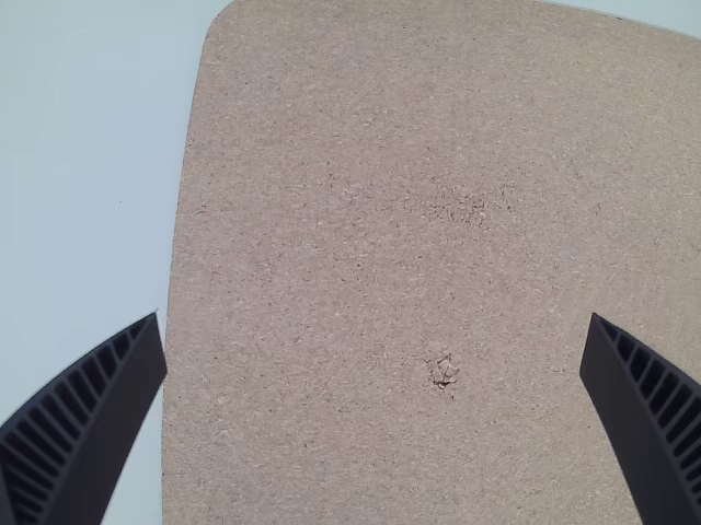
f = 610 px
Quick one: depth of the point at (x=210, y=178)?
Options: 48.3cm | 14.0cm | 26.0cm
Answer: 26.0cm
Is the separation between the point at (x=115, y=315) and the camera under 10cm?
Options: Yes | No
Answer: No
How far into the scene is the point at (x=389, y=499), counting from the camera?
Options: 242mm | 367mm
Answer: 242mm
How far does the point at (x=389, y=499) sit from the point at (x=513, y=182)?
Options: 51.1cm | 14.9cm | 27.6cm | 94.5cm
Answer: 14.9cm
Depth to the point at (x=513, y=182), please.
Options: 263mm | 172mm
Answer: 263mm
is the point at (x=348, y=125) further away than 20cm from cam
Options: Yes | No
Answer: Yes
